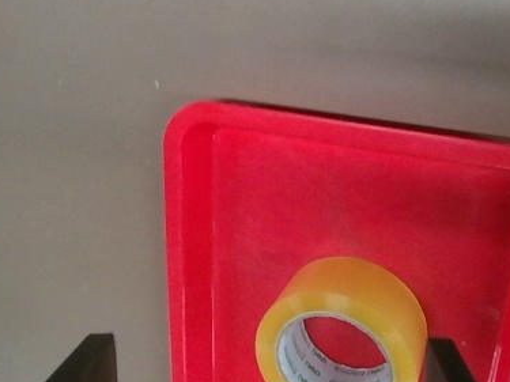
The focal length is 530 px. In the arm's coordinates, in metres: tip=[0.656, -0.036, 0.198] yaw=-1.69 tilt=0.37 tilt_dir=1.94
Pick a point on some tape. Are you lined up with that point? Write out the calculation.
Tape: at (342, 344)
Going straight down, the gripper lands at: (388, 166)
Offset right in the image ≈ -0.032 m
Offset up in the image ≈ -0.147 m
Image right, in the arm's axes = (cos(yaw), sin(yaw)) = (cos(-1.69), sin(-1.69)) = (-0.119, -0.993)
Image up, in the arm's axes = (-sin(yaw), cos(yaw)) = (0.993, -0.119)
Move = offset right × image right + offset up × image up = -0.032 × (-0.119, -0.993) + (-0.147) × (0.993, -0.119) = (-0.142, 0.049) m
Target = tip + move = (0.656, -0.036) + (-0.142, 0.049) = (0.514, 0.013) m
Distance to move = √((-0.142)² + 0.049²) = 0.150 m
Lined up (within 0.02 m)? 0.150 ≥ 0.02, so no
